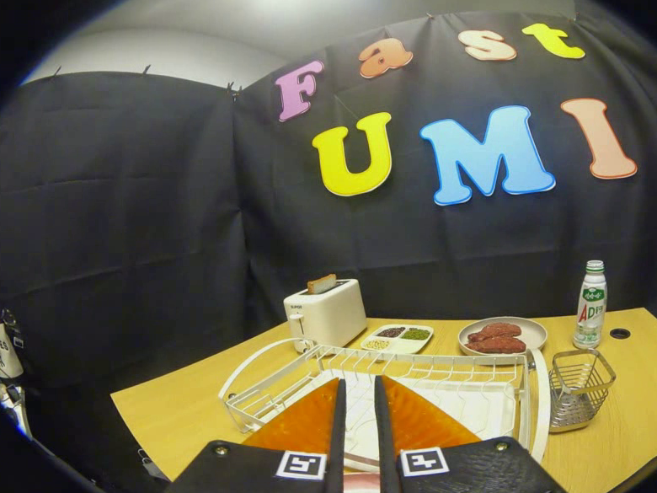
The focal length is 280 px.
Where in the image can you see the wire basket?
[580, 388]

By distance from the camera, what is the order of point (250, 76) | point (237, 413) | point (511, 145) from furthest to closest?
point (250, 76) > point (511, 145) > point (237, 413)

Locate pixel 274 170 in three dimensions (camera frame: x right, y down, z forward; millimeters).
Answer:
(-225, -355, 1074)

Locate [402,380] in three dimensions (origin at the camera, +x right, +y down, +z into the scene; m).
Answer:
(0.129, 0.277, 0.431)

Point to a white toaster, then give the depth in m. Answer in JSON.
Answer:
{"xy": [326, 314], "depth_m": 0.589}

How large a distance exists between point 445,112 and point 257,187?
0.80 m

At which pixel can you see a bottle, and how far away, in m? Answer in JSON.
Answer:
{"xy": [592, 304], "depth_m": 0.318}

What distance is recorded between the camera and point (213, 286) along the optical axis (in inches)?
39.52

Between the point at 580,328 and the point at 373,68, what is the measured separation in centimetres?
111.7

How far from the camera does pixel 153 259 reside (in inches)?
33.64

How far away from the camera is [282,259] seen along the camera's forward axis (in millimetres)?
1066

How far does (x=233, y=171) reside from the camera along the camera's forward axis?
1128mm

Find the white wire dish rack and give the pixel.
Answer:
[284,377]

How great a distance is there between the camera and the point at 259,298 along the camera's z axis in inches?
44.79

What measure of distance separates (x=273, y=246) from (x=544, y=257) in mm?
946

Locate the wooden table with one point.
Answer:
[654, 394]

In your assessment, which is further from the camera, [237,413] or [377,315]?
[377,315]

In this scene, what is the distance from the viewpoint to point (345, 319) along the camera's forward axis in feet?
2.16

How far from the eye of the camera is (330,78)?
92.5 centimetres

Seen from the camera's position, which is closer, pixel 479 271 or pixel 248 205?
pixel 479 271

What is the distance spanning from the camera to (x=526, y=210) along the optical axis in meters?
0.60

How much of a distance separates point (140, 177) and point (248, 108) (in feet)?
2.11

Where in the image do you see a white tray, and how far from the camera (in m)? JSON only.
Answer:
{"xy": [478, 407], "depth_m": 0.290}
